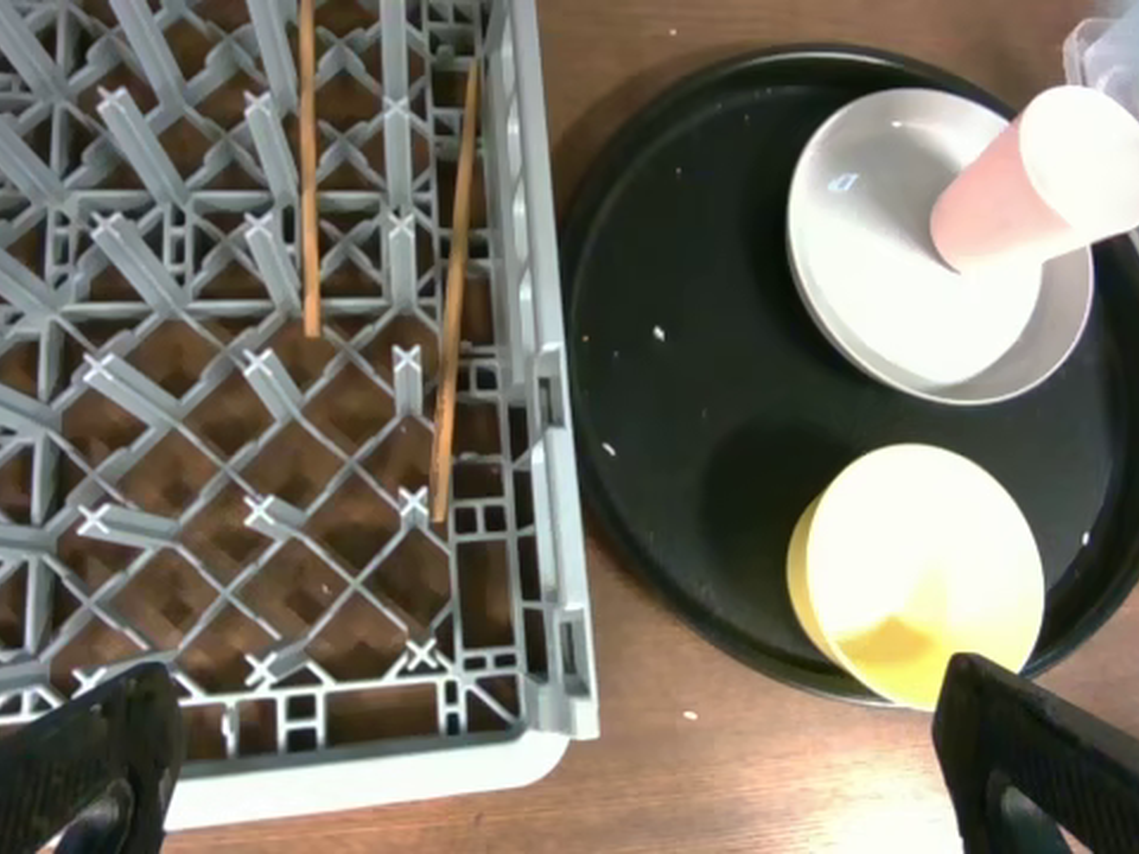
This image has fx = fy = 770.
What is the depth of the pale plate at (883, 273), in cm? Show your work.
Actual span ≈ 18.5 cm
Edge pixels: (837, 109), (1020, 392)
Span in pixels = √((1020 - 837)² + (392 - 109)²) = 337 px
Depth = focal length · actual span / span in pixels = 770 · 18.5 / 337 = 42.3 cm
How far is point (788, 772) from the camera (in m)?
0.37
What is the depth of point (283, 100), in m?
0.37
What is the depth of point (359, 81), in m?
0.40
